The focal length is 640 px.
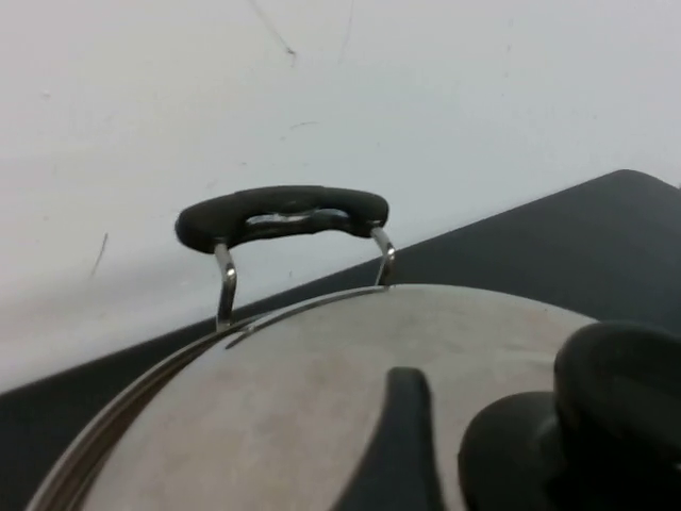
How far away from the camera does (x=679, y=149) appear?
0.670 meters

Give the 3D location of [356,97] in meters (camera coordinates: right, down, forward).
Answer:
(0.013, -0.102, 0.395)

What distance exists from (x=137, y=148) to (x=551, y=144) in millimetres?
359

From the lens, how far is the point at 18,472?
11.70 inches

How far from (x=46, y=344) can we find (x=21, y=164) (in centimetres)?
10.8

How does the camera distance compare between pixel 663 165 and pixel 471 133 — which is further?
pixel 663 165

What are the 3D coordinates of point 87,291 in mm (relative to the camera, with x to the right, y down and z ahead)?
(-136, 15, 354)

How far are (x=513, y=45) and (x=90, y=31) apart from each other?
28.9 cm

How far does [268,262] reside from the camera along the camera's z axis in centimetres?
43.6

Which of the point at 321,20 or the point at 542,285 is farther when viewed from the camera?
the point at 542,285

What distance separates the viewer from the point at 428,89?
42.8cm

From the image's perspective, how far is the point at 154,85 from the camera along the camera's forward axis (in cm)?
31.1

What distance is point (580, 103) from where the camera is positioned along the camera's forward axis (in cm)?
53.2

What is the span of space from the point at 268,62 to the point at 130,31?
77 mm

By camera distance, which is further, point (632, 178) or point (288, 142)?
point (632, 178)

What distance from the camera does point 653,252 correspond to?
54.8 centimetres

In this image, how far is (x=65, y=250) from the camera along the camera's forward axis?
33.2 centimetres

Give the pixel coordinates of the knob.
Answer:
(596, 414)
